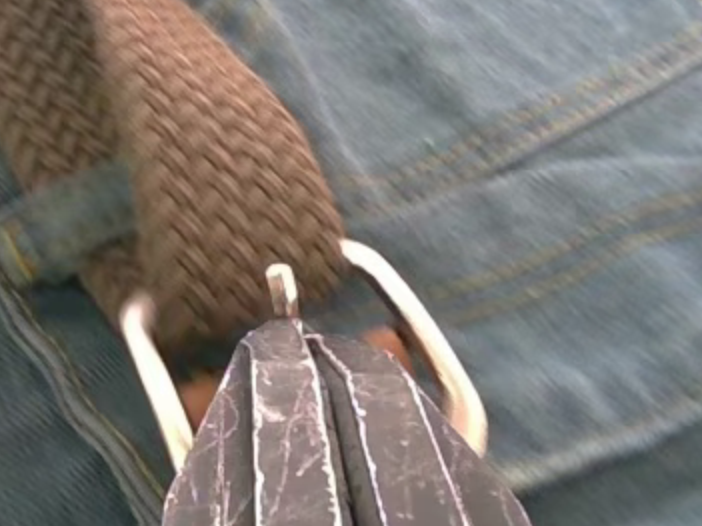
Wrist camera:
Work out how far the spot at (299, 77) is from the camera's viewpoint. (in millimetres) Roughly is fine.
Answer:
Roughly 171 mm from the viewpoint.
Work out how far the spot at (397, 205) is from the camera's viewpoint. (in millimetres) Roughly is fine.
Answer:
Roughly 159 mm from the viewpoint.
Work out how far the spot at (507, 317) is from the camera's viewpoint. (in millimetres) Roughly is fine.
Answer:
Roughly 148 mm from the viewpoint.
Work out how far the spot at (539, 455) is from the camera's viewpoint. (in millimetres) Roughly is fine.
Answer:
Roughly 131 mm from the viewpoint.
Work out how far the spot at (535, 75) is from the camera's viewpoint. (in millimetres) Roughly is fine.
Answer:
Roughly 206 mm from the viewpoint.
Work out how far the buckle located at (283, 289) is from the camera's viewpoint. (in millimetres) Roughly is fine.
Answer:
Roughly 105 mm from the viewpoint.
